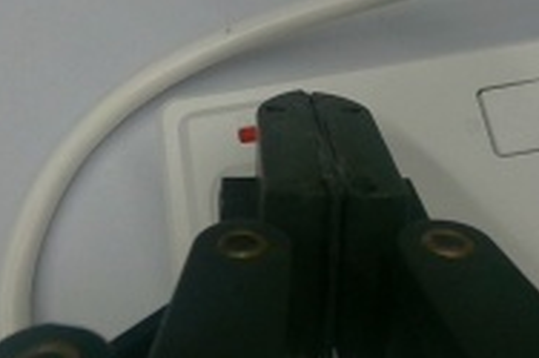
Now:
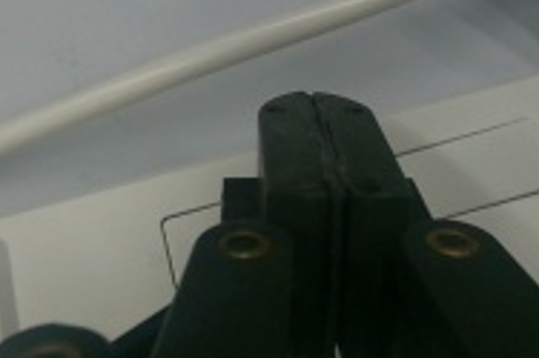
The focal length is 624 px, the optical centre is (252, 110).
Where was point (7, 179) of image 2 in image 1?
[274, 61]
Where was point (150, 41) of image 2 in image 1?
out of view
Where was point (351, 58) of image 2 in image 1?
out of view
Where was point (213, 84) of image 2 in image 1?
out of view
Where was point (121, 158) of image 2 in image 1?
[383, 53]
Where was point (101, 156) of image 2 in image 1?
[364, 49]
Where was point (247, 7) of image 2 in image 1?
out of view
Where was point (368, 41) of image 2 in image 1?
out of view
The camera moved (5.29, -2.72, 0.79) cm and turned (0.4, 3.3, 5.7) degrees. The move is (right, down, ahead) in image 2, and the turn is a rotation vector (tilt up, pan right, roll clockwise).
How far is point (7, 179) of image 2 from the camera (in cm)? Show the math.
In image 1: (274, 61)
Lens distortion: small
With the camera's turn undone = (274, 61) rotated by (-0.4, -3.3, -5.7) degrees = (233, 65)
Shift in x = 233 - 7 = 226 px
Pixels from centre = 233 - 252 = -19 px
Depth = (focal length · move right - pixels from centre · move ahead) / shift = (624 · 5.29 - (-19) · 0.79) / 226 = (3300.96 - (-15.01)) / 226 = 3315.97 / 226 = 14.7 cm
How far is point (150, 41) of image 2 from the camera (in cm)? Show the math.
In image 1: out of view, so can't triangulate
Depth by eye ≈ 15.9 cm
